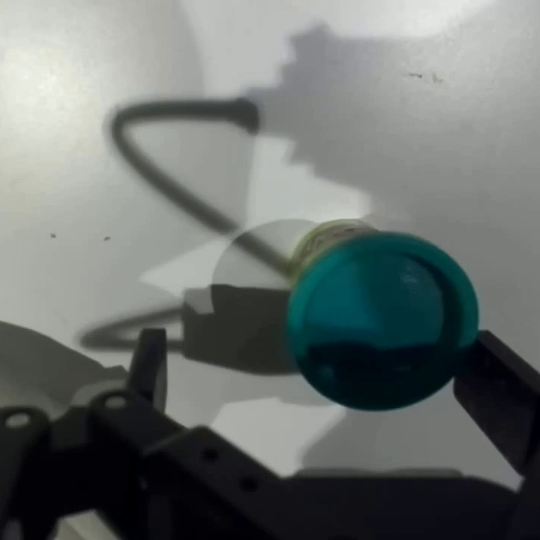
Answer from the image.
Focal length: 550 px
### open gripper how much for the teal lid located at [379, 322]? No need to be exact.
approximately 5cm

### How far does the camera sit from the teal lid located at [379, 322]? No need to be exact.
approximately 15cm

